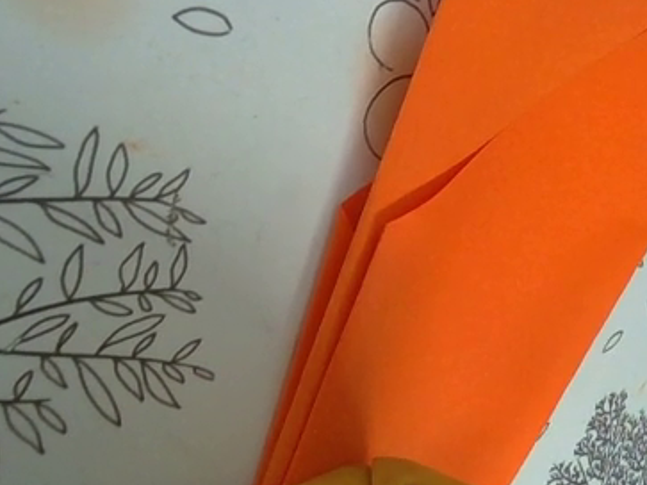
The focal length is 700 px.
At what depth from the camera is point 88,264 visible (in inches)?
2.72

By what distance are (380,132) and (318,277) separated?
1.9cm

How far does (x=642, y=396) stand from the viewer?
13.3 centimetres

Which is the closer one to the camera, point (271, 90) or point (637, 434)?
point (271, 90)

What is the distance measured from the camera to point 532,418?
4.33 inches

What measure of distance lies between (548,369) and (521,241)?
0.080ft

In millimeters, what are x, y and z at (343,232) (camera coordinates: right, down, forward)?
(2, -1, 85)

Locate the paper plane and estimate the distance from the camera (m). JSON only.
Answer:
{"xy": [542, 221], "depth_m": 0.100}

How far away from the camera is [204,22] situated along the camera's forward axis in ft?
0.23

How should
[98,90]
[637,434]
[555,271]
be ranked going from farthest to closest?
[637,434], [555,271], [98,90]

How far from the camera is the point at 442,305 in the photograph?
9.3 centimetres

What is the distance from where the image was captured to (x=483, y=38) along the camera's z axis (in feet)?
0.29

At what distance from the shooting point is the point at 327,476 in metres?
0.09

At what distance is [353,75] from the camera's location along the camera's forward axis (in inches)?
3.21

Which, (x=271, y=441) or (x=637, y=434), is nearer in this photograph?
(x=271, y=441)

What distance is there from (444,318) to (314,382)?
20 mm

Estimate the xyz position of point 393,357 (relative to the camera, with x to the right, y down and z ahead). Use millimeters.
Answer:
(9, 15, 90)
